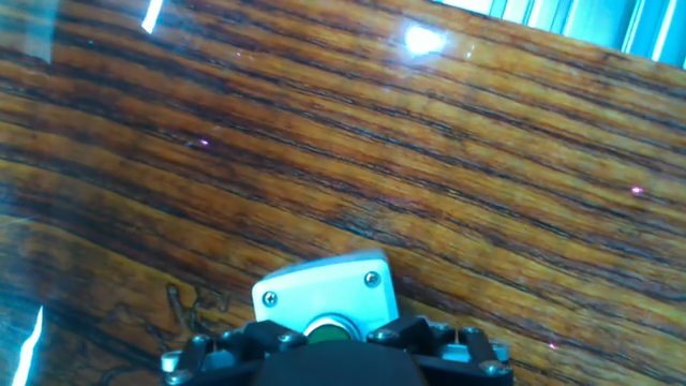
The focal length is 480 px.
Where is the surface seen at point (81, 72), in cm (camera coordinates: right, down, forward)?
(-17.7, -7.8, 32.6)

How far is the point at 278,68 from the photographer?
31.7 centimetres

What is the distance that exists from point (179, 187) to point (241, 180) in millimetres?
41

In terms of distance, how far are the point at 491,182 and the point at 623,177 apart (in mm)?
79

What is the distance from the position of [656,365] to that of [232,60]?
12.77 inches

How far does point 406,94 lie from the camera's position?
0.311 m

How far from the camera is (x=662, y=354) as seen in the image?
0.291 meters

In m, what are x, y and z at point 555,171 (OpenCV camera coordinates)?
(0.130, -0.011, 0.302)

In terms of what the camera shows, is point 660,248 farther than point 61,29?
No

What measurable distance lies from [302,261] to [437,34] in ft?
0.555

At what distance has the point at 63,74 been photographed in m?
0.327

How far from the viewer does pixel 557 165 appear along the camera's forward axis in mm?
302

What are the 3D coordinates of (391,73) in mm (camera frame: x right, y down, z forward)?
(29, -74, 312)

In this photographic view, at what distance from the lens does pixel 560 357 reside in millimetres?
295

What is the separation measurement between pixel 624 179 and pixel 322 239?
19.0 centimetres

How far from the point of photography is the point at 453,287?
30.2 cm

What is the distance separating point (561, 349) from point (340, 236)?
0.494 feet

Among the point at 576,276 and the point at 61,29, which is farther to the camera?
the point at 61,29

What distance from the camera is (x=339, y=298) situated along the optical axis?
0.748 feet

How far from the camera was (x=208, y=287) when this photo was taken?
0.314 metres

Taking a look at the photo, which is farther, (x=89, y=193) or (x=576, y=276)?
(x=89, y=193)
